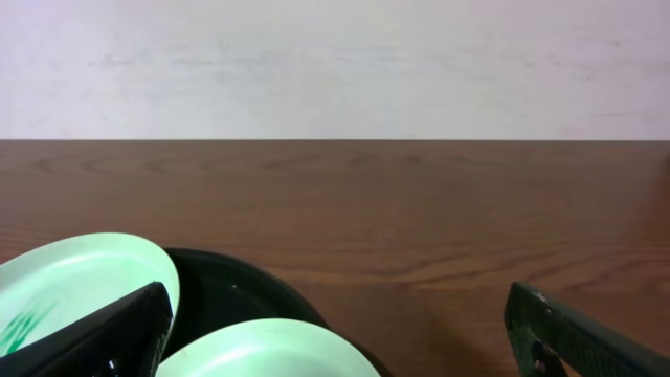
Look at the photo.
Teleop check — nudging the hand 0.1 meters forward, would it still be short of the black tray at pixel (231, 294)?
yes
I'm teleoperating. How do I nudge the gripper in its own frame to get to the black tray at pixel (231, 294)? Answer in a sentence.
Move the gripper 0.093 meters to the left, 0.148 meters down and 0.169 meters forward.
